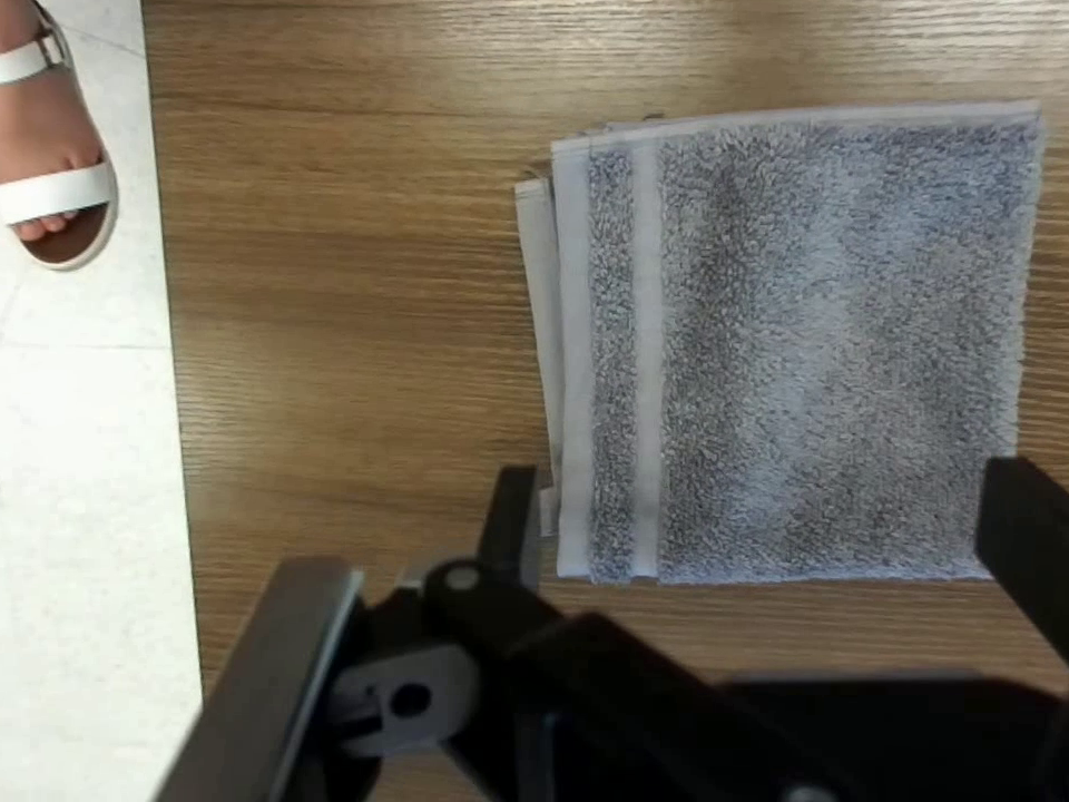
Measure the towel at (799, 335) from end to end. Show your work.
Actual size ≈ 15.4 cm
Endpoints: (796, 112), (803, 579)
Apparent size = √((803 − 796)² + (579 − 112)²) = 467 px
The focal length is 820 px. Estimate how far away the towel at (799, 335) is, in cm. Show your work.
Distance = focal length × actual size ÷ apparent size = 820 × 15.4 ÷ 467 = 27.0 cm
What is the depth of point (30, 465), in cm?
115.4
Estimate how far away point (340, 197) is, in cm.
31.7
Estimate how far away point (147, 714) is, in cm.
123.3
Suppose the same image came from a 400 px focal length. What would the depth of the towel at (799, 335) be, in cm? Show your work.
Distance = focal length × actual size ÷ apparent size = 400 × 15.4 ÷ 467 = 13.2 cm
